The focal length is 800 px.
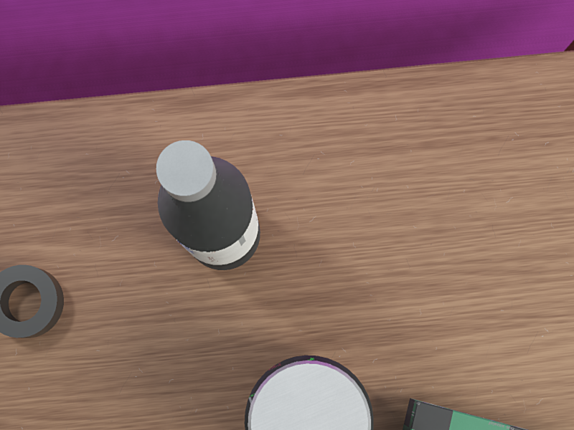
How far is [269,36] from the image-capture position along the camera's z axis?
858mm

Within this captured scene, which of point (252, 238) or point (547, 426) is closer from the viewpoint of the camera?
point (252, 238)

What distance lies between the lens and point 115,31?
0.807 metres

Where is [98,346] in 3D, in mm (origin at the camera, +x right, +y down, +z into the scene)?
(-149, 104, 637)

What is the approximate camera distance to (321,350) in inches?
24.97

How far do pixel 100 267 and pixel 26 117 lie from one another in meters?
0.143

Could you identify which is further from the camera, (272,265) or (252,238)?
(272,265)

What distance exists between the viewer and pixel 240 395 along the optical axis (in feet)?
2.064

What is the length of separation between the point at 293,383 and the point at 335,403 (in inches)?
1.13

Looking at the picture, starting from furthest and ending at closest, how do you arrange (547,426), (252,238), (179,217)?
(547,426)
(252,238)
(179,217)

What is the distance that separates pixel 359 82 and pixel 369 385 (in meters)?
0.248

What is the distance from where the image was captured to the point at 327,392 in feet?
1.650

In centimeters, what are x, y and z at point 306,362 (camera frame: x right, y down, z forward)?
(1.2, 9.3, 50.7)

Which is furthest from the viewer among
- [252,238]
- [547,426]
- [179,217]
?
[547,426]

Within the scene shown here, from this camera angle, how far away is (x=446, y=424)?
585mm

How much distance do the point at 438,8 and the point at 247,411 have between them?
1.617 feet

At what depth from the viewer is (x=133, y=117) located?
2.194ft

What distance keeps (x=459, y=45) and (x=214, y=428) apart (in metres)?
0.545

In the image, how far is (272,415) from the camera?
501mm

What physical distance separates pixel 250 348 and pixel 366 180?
16.5 cm

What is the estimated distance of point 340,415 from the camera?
0.501 m

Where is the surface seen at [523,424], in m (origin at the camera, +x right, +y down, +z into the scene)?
(0.183, 0.163, 0.623)
